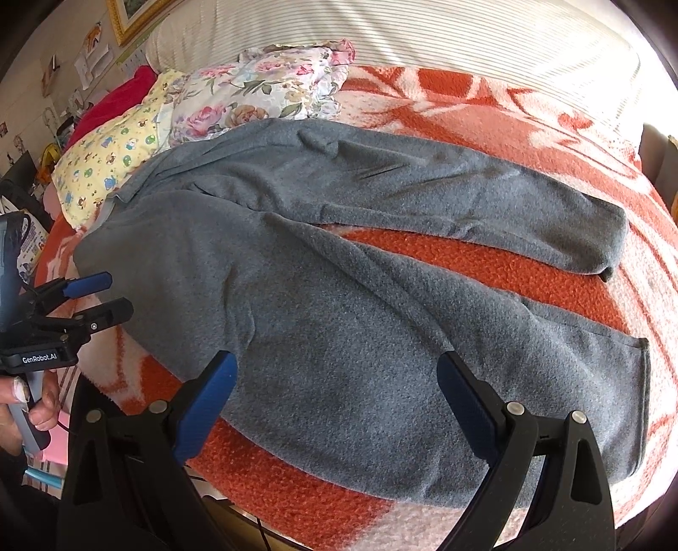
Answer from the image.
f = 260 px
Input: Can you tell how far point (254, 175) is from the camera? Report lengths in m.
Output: 0.299 m.
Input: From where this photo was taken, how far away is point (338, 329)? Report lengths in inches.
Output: 7.2 in.
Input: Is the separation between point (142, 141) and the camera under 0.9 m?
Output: Yes.
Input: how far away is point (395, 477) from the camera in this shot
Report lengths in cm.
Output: 11.5 cm.
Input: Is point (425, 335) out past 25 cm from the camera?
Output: No.
